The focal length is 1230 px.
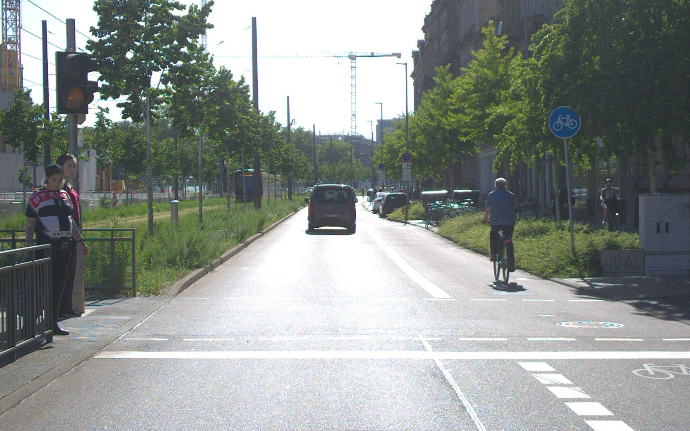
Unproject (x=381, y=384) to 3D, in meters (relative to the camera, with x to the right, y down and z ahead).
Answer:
(0.30, 1.37, 9.78)

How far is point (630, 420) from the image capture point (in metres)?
8.13

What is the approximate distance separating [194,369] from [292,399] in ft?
5.46

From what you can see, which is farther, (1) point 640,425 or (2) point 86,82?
(2) point 86,82

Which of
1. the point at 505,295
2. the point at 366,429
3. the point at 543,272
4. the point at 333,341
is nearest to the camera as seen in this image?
the point at 366,429

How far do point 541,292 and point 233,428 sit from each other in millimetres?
11882

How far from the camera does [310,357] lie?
11273mm

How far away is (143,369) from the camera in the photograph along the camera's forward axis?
1051cm

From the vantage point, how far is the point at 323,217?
150 feet

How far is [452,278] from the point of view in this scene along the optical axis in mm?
22205

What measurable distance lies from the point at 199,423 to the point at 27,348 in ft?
10.9

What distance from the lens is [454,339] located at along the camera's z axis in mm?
12779

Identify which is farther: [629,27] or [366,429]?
[629,27]

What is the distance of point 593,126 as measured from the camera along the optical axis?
22.9 m

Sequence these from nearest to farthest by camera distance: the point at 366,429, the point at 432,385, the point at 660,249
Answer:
the point at 366,429 → the point at 432,385 → the point at 660,249

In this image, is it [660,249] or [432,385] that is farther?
[660,249]

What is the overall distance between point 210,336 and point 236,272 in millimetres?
10028

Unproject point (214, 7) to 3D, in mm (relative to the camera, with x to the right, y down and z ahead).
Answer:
(-2560, -4039, 24534)

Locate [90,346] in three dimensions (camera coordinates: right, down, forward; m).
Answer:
(-2.45, 1.31, 11.95)

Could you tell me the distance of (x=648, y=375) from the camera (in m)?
10.3

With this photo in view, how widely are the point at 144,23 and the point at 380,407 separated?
56.7ft

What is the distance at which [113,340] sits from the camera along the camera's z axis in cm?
1239

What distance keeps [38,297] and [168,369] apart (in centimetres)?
169
